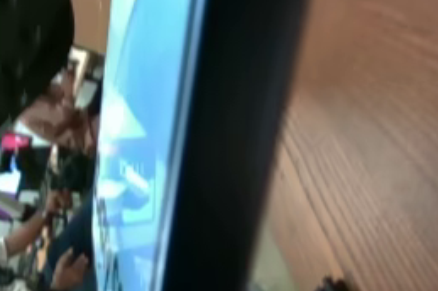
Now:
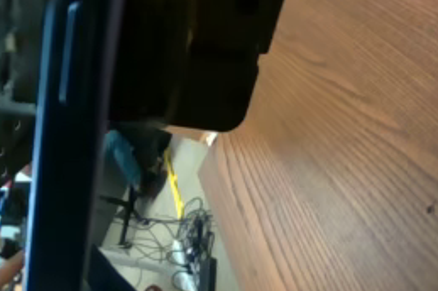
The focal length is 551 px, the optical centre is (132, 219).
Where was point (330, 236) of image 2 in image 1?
[381, 185]
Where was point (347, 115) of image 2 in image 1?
[397, 50]
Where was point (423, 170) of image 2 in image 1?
out of view
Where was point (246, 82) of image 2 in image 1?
moved
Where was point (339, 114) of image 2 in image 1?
[386, 49]
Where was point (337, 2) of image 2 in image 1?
out of view
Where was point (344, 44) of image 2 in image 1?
out of view
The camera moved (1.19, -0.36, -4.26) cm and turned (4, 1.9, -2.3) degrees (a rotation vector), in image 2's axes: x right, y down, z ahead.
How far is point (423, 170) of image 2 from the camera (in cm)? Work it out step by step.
Same point in image 1: out of view, so can't triangulate
Depth by eye: about 44.6 cm
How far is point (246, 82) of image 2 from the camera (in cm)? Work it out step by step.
Same point in image 1: it moved, so can't triangulate
Depth by eye: about 14.5 cm
